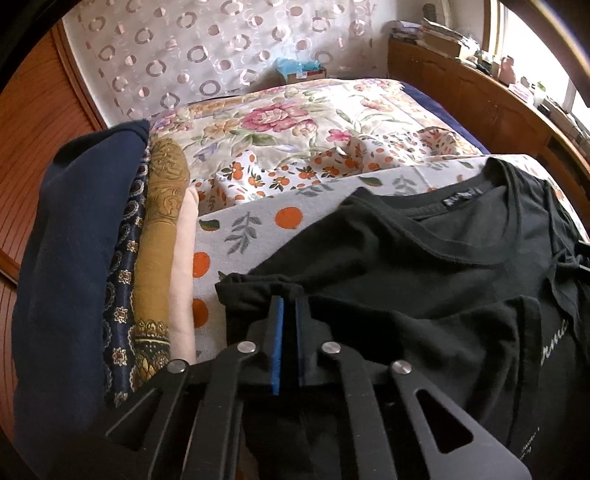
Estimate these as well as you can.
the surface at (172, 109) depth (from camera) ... 52.6 inches.
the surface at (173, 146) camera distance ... 7.0 inches.
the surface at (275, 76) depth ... 53.5 inches.
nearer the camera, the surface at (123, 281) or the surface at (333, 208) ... The surface at (123, 281).
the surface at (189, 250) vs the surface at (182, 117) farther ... The surface at (182, 117).
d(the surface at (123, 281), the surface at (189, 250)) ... 2.4 inches.
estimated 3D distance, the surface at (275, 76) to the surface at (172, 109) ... 32.3 inches.
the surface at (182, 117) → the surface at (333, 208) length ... 40.2 inches.
